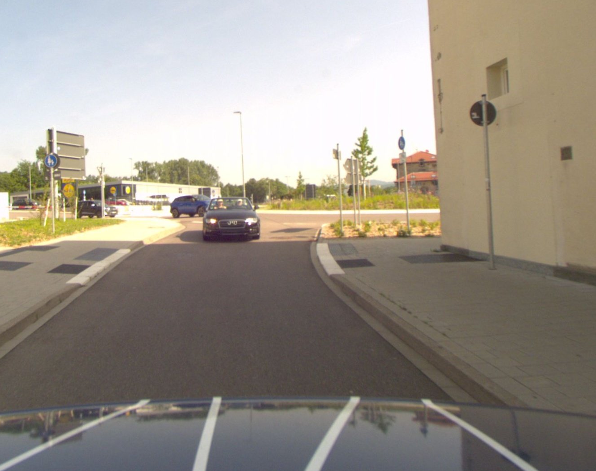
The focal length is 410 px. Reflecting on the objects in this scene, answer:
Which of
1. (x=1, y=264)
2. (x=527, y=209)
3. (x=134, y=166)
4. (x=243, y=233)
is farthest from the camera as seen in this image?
(x=134, y=166)

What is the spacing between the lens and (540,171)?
660 centimetres

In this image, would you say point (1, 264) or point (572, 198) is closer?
point (572, 198)

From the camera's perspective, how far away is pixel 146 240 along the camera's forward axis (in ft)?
40.7

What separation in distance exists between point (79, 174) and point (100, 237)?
13.7 meters

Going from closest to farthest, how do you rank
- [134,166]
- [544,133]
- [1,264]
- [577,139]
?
[577,139], [544,133], [1,264], [134,166]

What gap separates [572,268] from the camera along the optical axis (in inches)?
248

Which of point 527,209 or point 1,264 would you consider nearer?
point 527,209

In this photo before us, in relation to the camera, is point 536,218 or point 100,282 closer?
point 536,218

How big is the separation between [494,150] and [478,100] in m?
0.99

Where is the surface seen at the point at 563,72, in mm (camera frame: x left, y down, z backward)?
(-3406, -2203, -6059)

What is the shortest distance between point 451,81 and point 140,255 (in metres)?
8.20

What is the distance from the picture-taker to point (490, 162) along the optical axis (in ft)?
25.0

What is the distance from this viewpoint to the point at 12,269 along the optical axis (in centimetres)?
755

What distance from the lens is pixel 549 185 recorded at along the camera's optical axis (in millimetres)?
6478

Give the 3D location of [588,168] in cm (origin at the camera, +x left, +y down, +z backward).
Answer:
(-350, -88, -589)

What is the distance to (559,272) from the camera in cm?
649

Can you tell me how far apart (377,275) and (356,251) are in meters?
3.00

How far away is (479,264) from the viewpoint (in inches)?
322

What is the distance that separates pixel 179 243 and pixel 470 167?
8.56 m

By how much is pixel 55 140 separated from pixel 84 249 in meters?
15.1

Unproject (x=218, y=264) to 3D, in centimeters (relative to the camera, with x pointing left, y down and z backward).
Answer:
(193, 65, -940)

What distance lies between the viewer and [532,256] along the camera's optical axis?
22.9 ft
